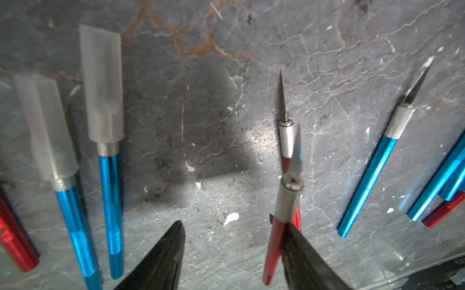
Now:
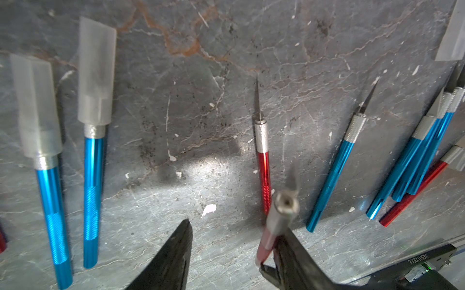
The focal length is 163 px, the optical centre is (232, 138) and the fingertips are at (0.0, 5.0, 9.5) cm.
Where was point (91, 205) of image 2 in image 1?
[112, 222]
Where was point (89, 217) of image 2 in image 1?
[111, 233]
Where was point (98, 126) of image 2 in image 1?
[110, 143]
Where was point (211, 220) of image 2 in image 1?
[234, 228]
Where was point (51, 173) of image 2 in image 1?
[70, 193]
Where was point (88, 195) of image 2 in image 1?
[108, 213]
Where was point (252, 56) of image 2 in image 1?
[275, 48]
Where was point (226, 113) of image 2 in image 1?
[247, 117]
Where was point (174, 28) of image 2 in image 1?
[184, 25]
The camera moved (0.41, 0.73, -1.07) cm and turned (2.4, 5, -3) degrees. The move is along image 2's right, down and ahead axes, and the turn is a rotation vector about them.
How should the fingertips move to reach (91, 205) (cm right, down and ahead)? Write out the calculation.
Match in image 1: (112, 222)
Lens distortion: small
Corrected for the turn = (112, 222) rotated by (-2.4, -5, 3) degrees = (80, 230)
Parallax in y = 230 - 205 = 25 px
Pixels from centre = 230 - 138 = 92 px
Depth = (focal length * move down - pixels from centre * move ahead) / parallax = (163 * 0.73 - 92 * (-1.07)) / 25 = (118.99 - (-98.44)) / 25 = 217.43 / 25 = 8.7 cm
Right of the camera: about -7.5 cm
Down from the camera: about 3.4 cm
Offset = (right, down, depth) - fingertips = (-7.5, 3.4, 8.7) - (0.0, 5.0, 9.5) = (-7.5, -1.6, -0.8) cm
Would closing now pinch that exact spot? no
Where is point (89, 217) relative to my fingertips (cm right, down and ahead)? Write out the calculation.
Match in image 1: (111, 233)
Lens distortion: small
Corrected for the turn = (111, 233) rotated by (-2.4, -5, 3) degrees = (78, 243)
Parallax in y = 243 - 217 = 26 px
Pixels from centre = 243 - 138 = 105 px
Depth = (focal length * move down - pixels from centre * move ahead) / parallax = (163 * 0.73 - 105 * (-1.07)) / 26 = (118.99 - (-112.35)) / 26 = 231.34 / 26 = 8.9 cm
Right of the camera: about -7.8 cm
Down from the camera: about 4.1 cm
Offset = (right, down, depth) - fingertips = (-7.8, 4.1, 8.9) - (0.0, 5.0, 9.5) = (-7.8, -0.9, -0.6) cm
Would closing now pinch that exact spot? no
